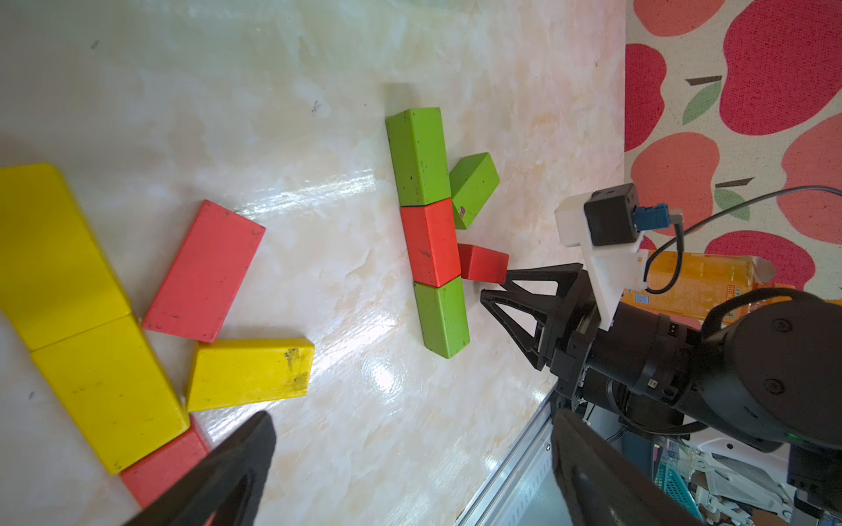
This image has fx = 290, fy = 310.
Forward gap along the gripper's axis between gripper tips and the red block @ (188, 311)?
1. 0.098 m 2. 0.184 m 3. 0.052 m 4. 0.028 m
3

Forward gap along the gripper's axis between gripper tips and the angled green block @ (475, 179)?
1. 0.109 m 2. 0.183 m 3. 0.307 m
2

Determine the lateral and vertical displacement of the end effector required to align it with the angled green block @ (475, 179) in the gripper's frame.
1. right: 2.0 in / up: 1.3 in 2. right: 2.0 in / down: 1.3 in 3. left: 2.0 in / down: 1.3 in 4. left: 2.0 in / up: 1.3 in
1

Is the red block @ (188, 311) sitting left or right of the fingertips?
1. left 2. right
1

